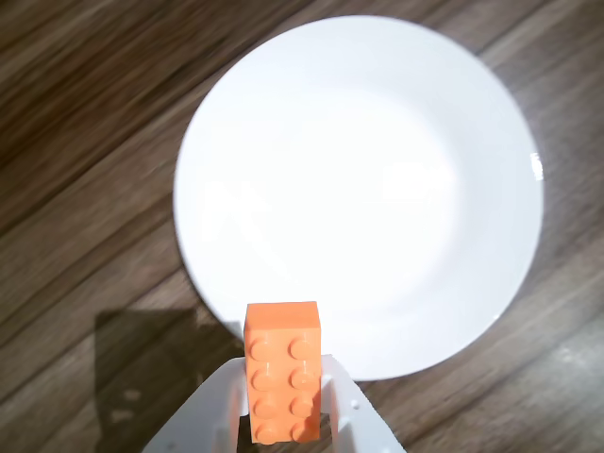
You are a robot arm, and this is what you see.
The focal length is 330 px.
Could you work out the distance between the spot at pixel x=357, y=323 and the plate at x=377, y=123, in centimeters? Answer in JSON.
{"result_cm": 11.0}
Say the depth of the spot at pixel x=212, y=34. (Unit: centimeters) Answer in JSON.
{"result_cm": 21.5}
Quick one: depth of the plate at x=377, y=123, in centimeters? Answer in JSON.
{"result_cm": 18.2}
How much more distant from the viewpoint is the spot at pixel x=41, y=118 than the spot at pixel x=306, y=176, in centimeters? Answer in JSON.
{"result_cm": 3.2}
Seen from the camera, which is farther off, the spot at pixel x=357, y=323 or the spot at pixel x=183, y=354? Answer in JSON.
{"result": "spot at pixel x=183, y=354"}
At what distance from the camera does the spot at pixel x=201, y=203 appear, in centimeters? Answer in JSON.
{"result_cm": 17.2}
how far away is the spot at pixel x=430, y=194 from the camera in this shot
(Unit: centimeters) Answer in JSON.
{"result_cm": 17.5}
